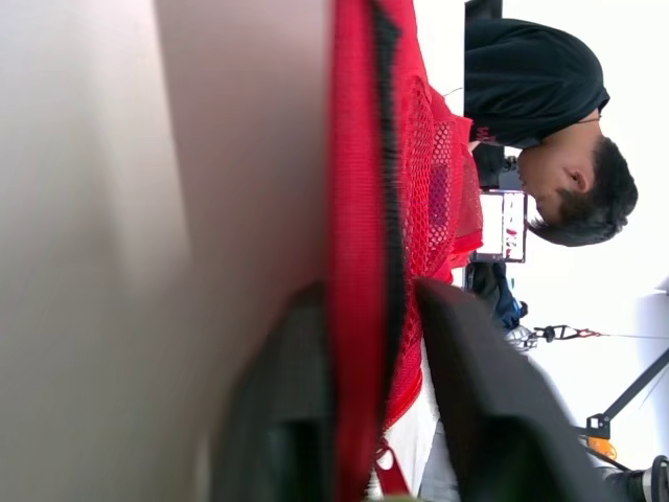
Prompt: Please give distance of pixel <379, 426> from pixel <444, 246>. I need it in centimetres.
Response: 10.8 cm

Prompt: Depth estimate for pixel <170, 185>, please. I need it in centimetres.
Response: 7.8 cm

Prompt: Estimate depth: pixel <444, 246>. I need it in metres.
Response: 0.169 m

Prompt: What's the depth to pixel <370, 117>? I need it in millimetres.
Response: 73 mm

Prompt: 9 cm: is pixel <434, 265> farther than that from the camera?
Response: Yes

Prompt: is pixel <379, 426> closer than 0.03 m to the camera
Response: No

